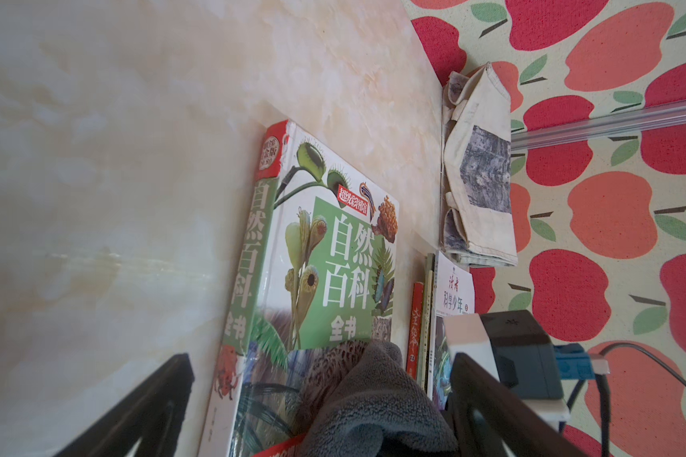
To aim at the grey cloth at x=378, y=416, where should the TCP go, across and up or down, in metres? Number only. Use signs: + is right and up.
(+0.033, -0.084)

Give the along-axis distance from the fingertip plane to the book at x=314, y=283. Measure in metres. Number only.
0.088

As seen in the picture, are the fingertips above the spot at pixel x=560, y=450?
yes

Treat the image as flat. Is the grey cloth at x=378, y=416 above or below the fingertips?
below

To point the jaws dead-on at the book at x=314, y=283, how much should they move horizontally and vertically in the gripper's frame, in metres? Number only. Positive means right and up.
(-0.005, -0.041)

